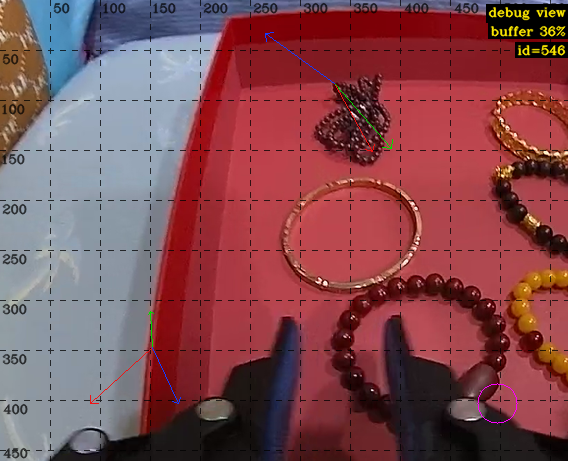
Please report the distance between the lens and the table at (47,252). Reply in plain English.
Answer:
It's 19.2 centimetres away.
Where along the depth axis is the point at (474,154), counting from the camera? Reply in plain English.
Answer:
20.2 centimetres.
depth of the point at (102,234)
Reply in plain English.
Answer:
Roughly 19.5 centimetres.
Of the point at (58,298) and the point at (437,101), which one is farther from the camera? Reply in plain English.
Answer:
Probably the point at (437,101).
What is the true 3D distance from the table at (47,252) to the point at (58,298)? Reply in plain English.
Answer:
That's roughly 3.0 centimetres.
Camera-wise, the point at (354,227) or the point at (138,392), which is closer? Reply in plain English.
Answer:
The point at (138,392) is nearer the lens.
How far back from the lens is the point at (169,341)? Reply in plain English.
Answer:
Maybe 11.7 centimetres.
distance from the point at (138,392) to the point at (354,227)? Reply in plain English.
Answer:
11.2 centimetres or so.
